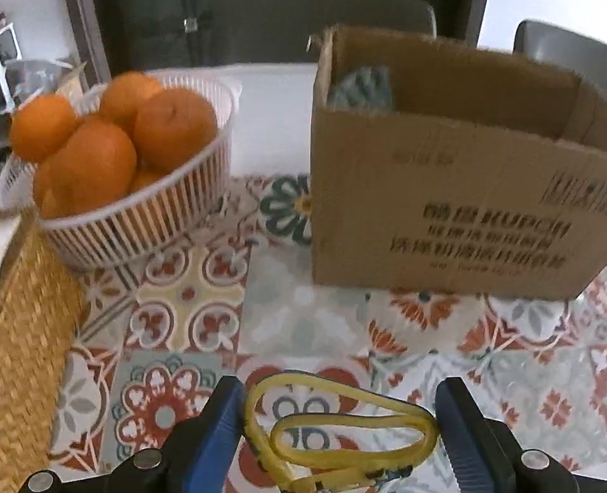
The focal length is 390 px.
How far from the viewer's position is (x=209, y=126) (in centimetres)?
29.4

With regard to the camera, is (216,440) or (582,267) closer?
(216,440)

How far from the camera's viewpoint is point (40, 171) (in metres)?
0.322

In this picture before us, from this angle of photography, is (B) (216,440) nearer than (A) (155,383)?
Yes

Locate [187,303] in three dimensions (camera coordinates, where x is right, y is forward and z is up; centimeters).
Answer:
(-9.1, 29.4, -4.3)

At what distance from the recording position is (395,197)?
221 millimetres

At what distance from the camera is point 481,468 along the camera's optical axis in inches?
2.57

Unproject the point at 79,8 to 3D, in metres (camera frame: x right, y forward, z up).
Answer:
(-0.896, 1.135, 0.951)

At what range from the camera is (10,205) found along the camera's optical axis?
0.303m

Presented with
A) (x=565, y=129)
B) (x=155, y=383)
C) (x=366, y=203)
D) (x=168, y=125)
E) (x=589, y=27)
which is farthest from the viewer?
(x=589, y=27)

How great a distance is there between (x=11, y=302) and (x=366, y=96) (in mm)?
284

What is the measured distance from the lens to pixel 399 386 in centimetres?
24.4

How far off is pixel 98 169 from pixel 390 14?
0.512 meters

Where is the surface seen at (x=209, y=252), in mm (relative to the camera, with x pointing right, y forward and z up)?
(-81, 328, -4)

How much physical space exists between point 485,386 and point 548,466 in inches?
8.01

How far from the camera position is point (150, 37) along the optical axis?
1375mm

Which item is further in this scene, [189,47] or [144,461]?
[189,47]

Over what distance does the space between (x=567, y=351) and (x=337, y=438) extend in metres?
0.196

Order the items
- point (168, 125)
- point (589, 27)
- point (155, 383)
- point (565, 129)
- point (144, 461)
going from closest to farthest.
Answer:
point (144, 461)
point (155, 383)
point (168, 125)
point (565, 129)
point (589, 27)

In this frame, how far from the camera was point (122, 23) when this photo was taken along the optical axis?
4.300ft

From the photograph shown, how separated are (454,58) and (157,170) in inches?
10.03

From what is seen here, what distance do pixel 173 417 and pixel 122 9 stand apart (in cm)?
164.2

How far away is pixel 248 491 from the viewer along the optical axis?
202 mm
